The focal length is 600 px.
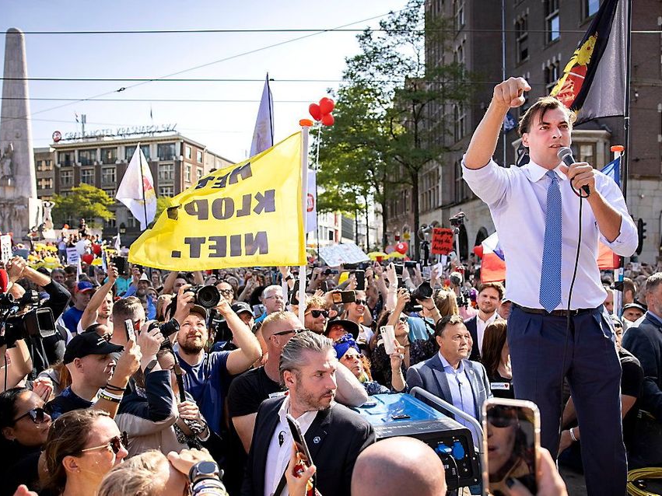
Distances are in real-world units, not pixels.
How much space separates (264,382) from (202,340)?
0.76 m

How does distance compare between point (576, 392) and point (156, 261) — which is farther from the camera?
point (156, 261)

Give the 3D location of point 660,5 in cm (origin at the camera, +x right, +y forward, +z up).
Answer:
(1408, 2546, 1037)

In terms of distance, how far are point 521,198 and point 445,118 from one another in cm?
3498

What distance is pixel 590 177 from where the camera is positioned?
245cm

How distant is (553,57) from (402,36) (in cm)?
744

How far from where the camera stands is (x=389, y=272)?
7.64 m

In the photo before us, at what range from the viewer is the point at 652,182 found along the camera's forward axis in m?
26.1

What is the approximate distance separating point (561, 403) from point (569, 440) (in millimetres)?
2040

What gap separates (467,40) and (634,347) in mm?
35227

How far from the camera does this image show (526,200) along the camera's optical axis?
282cm

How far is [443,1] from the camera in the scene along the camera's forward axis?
4442cm

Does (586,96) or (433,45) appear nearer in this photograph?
(586,96)

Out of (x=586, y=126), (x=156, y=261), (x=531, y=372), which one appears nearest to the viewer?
(x=531, y=372)

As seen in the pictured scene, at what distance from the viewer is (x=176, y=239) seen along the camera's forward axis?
5.84 meters

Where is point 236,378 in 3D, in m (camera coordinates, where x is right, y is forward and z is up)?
(-0.65, 4.14, -0.89)

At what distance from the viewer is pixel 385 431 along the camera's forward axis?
10.3ft

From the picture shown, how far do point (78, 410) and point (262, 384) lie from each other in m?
1.40

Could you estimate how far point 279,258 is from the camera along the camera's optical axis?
5372mm

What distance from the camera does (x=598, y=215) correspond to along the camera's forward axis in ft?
8.58

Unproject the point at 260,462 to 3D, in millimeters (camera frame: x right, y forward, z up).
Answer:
(-356, 3090, -1091)

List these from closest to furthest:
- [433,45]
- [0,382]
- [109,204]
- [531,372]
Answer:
[531,372]
[0,382]
[433,45]
[109,204]

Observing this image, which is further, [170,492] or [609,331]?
[609,331]
